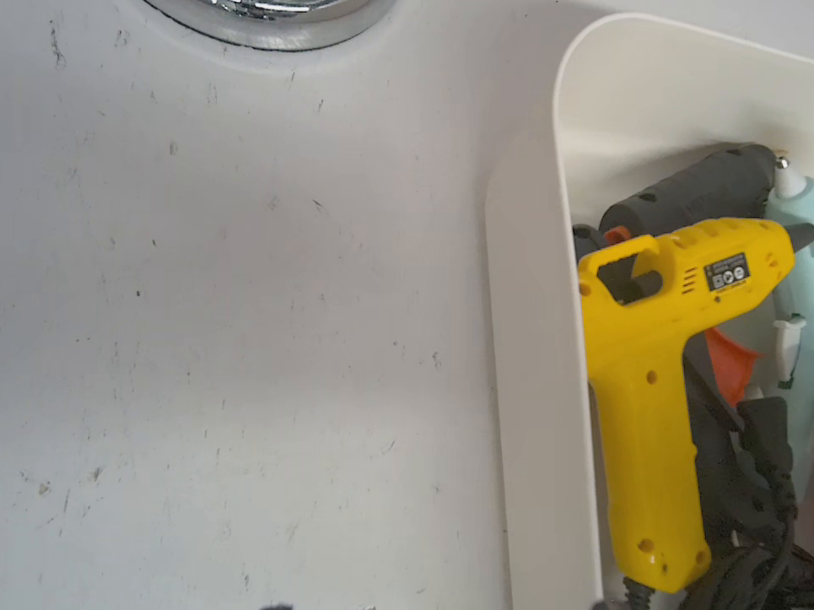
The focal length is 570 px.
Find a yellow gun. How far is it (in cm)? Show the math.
Pixel: (706, 271)
Edges: (608, 523), (708, 220)
Apparent span = √((708 - 608)² + (523 - 220)²) = 319 px
True span ≈ 11.8 cm
Distance from the camera = focal length × true span / apparent span = 570 × 11.8 / 319 = 21.1 cm
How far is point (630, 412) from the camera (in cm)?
20.9
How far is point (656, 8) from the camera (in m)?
0.362
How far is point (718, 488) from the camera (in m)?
0.217
